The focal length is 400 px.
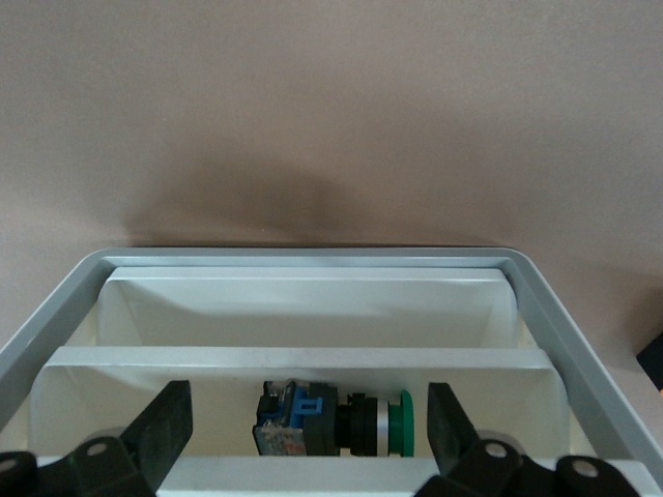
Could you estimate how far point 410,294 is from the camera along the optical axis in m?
0.255

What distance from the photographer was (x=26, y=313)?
315 mm

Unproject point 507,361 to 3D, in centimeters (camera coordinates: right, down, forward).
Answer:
(8.4, 5.3, 19.4)

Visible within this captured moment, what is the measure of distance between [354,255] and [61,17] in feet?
0.644

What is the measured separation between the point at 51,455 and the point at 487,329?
0.839 ft

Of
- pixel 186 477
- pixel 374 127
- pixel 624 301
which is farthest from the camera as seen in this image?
pixel 624 301

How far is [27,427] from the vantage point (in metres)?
0.187

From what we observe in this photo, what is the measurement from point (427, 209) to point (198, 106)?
145mm

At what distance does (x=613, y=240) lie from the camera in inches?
9.96

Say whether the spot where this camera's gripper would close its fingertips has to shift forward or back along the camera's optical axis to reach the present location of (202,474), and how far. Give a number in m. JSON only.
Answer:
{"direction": "back", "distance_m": 0.023}

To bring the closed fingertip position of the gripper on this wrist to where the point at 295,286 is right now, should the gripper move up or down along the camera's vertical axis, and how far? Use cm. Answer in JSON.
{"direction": "up", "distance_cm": 4.1}

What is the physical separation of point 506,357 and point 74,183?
26.9cm

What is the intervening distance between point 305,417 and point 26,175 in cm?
22.4

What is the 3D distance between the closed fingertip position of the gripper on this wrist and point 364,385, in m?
0.045

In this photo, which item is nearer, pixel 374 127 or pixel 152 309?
pixel 374 127

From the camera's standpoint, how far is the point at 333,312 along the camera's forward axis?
0.267 m

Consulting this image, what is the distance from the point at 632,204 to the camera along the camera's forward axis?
23.8cm

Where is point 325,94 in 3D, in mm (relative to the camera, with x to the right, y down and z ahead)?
(-5, -83, 211)

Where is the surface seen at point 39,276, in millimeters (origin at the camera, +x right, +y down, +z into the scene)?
(-217, 18, 293)

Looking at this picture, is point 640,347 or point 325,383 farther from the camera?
point 640,347

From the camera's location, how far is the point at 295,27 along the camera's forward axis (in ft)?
0.636

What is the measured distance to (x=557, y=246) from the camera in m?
0.258

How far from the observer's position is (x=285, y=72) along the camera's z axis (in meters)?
0.206

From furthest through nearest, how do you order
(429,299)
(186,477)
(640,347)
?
1. (640,347)
2. (429,299)
3. (186,477)

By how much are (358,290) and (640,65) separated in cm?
18.7

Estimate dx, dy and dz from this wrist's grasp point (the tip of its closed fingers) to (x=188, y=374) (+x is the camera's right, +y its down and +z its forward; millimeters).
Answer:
(-62, -2, 33)
